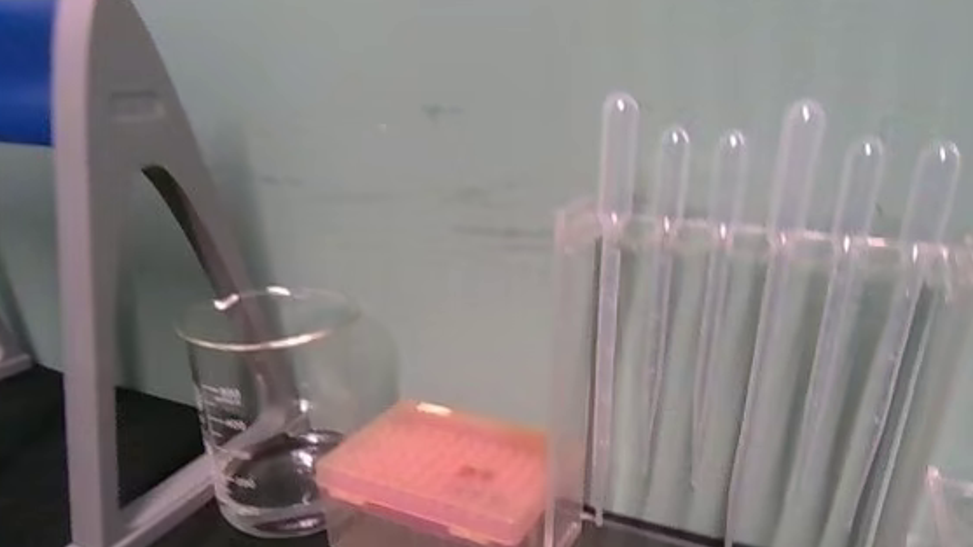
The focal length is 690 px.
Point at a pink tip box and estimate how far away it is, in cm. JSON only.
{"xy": [444, 484], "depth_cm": 33.9}
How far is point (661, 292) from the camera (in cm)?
33.9
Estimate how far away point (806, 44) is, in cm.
27.9
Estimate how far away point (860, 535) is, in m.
0.35
